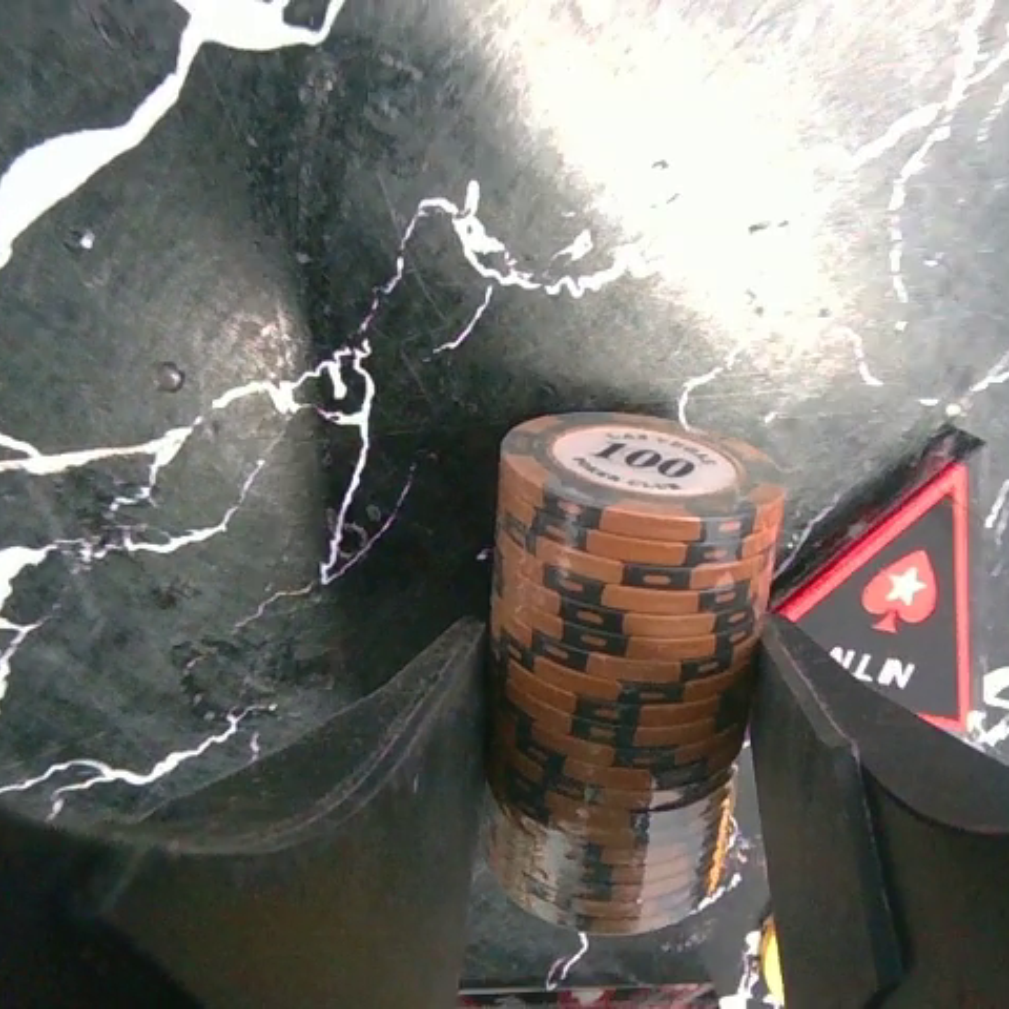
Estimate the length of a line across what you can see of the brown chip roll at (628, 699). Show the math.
Actual span ~ 7.8 cm
Opposite edges: (614, 937), (646, 416)
Span in the image = sqrt((646 - 614)**2 + (937 - 416)**2) = 522 px
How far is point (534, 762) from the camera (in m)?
0.128
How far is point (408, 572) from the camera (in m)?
0.156
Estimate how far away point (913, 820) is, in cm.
6.4
